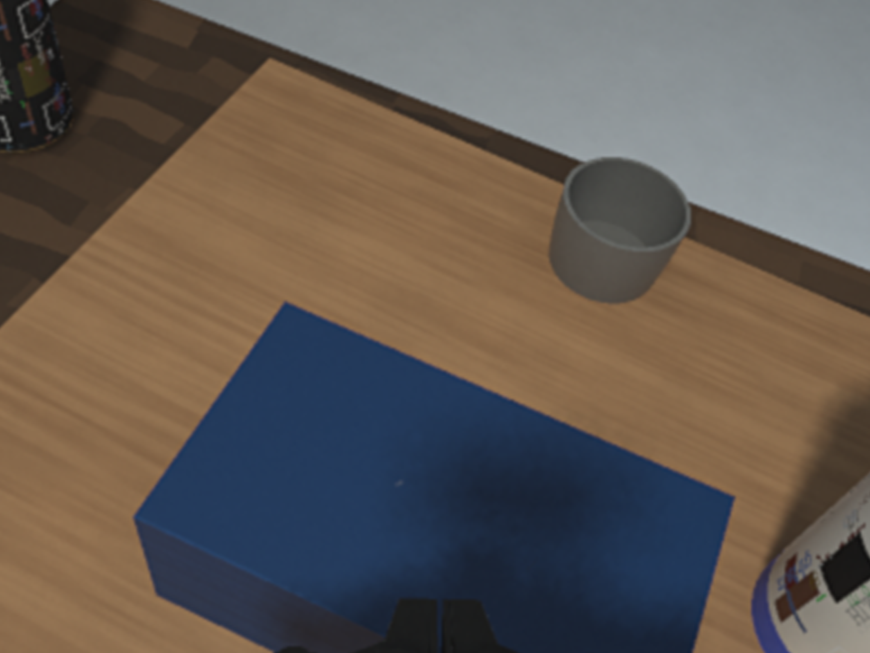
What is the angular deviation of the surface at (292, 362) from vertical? 90 deg.
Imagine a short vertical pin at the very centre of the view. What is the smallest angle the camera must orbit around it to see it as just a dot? 39 deg.
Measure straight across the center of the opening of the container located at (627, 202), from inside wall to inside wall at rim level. 5.5 cm.
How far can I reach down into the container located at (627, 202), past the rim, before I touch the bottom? 3.8 cm.
